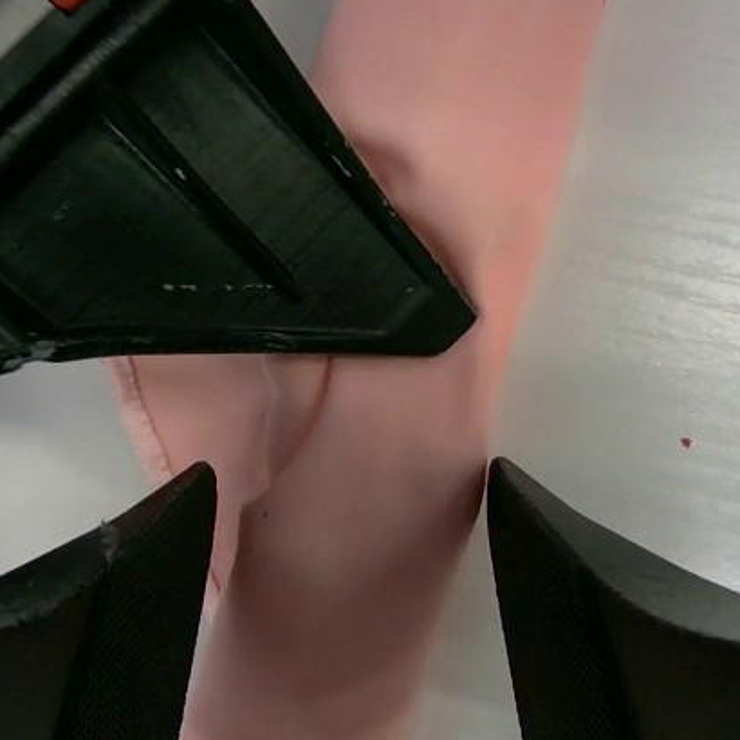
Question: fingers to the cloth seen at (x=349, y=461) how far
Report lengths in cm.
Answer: About 0.6 cm

